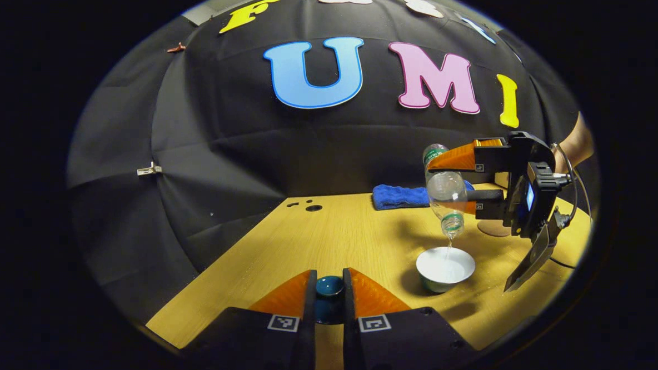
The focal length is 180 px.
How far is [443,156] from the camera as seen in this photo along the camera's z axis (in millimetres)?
202

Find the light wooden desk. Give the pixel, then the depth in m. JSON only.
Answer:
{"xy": [325, 236], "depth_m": 0.369}

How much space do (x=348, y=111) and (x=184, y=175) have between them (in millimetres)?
635

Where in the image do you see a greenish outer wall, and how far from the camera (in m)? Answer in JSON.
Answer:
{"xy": [445, 269], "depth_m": 0.163}

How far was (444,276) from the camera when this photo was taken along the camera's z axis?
0.151 m

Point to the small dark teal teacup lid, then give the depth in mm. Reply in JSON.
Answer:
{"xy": [329, 286], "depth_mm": 112}

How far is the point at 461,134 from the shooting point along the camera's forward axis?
0.489 meters

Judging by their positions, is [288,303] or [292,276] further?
[292,276]

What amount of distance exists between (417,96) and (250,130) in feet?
1.901

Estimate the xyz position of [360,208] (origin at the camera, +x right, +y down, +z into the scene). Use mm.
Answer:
(96, 79, 530)

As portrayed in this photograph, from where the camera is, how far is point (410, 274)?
0.695 ft

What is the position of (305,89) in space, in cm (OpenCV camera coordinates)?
(-7.0, -34.0, 48.1)

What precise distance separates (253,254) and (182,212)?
1.445 ft

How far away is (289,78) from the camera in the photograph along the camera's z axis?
18.34 inches

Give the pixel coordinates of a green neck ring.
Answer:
[452, 226]

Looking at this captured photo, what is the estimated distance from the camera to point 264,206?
27.05 inches

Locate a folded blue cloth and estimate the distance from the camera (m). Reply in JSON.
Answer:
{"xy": [400, 196], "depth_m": 0.509}

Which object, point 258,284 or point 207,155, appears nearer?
point 258,284

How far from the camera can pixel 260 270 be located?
252 mm

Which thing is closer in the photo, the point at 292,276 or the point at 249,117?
the point at 292,276

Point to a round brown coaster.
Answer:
[492,228]

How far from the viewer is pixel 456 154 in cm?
18.3

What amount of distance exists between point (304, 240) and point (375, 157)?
15.15 inches
